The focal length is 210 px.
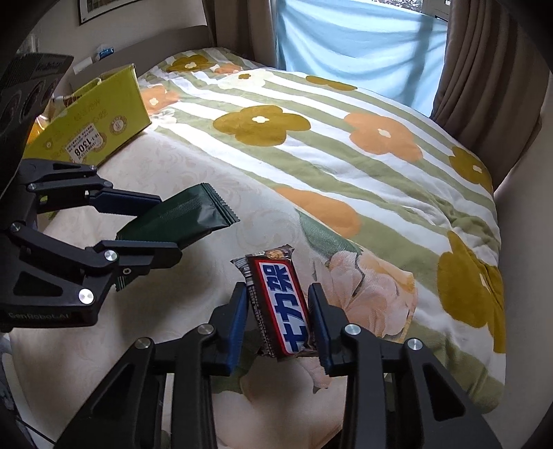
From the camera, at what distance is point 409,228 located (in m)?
0.335

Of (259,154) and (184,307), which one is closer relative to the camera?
(184,307)

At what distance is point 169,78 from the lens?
0.813 metres

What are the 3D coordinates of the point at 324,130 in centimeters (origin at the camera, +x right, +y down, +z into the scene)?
(14.2, -31.6, 56.6)

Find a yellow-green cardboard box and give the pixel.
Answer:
(104, 114)

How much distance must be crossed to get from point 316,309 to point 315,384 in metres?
0.062

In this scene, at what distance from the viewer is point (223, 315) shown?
87mm

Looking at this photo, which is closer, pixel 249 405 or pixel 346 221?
pixel 249 405

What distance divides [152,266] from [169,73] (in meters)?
1.329

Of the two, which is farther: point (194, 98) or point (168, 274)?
point (194, 98)

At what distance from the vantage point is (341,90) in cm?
72.3

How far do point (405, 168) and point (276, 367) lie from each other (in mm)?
574

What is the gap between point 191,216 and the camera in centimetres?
13.2

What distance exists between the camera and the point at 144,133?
10.73 inches

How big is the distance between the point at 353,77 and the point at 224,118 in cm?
89.7

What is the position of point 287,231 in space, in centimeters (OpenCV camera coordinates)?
(0.8, -0.4, 16.9)

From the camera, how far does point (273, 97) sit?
0.698m

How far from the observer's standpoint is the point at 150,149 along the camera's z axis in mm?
244
